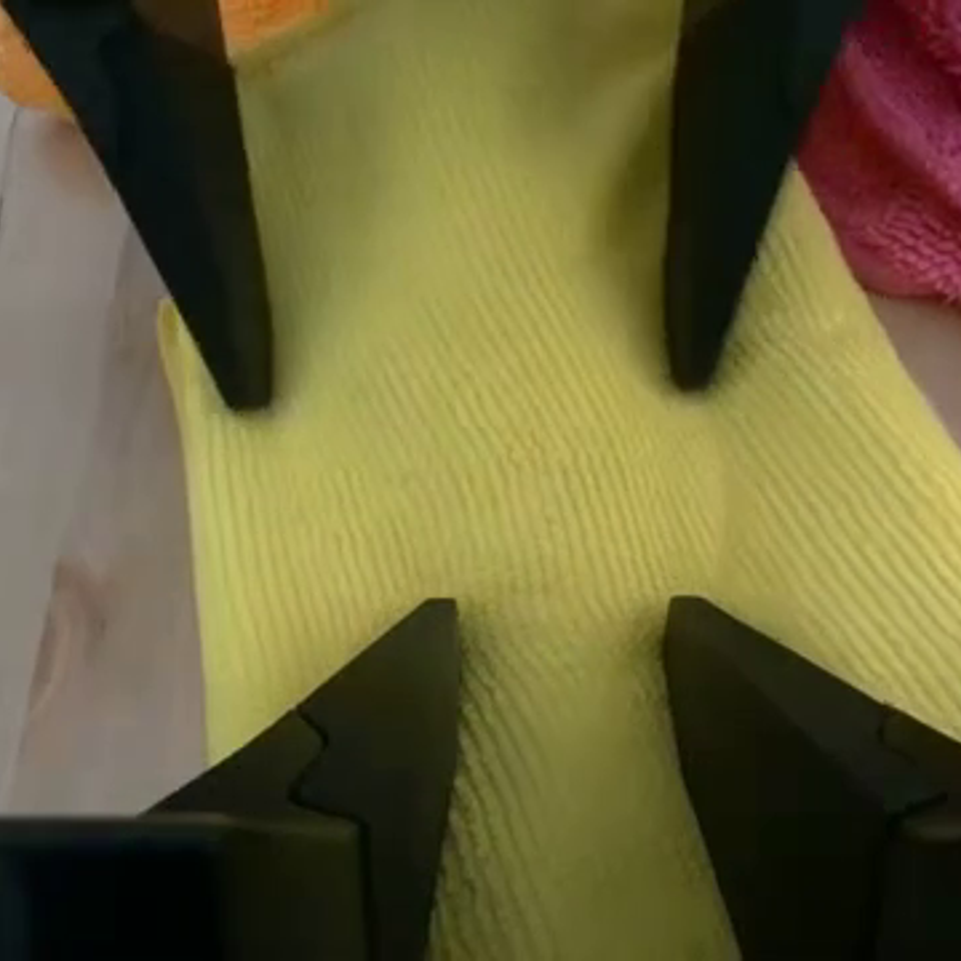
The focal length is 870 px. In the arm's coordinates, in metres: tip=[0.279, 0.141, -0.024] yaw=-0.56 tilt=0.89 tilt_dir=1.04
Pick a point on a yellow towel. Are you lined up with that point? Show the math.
Yellow towel: pixel (564, 545)
Spot straight below the gripper: (580, 631)
Error right in the picture ≈ -0.001 m
Error up in the picture ≈ 0.011 m
Picture right, in the arm's axes = (cos(yaw), sin(yaw)) = (cos(-0.56), sin(-0.56)) = (0.847, -0.531)
Picture up, in the arm's axes = (-sin(yaw), cos(yaw)) = (0.531, 0.847)
Move = error right · picture right + error up · picture up = -0.001 · (0.847, -0.531) + 0.011 · (0.531, 0.847) = (0.005, 0.010) m
Target = tip + move = (0.279, 0.141) + (0.005, 0.010) = (0.284, 0.151) m
Distance to move = √(0.005² + 0.010²) = 0.011 m
Lined up (within 0.02 m)? 0.011 < 0.02, so yes
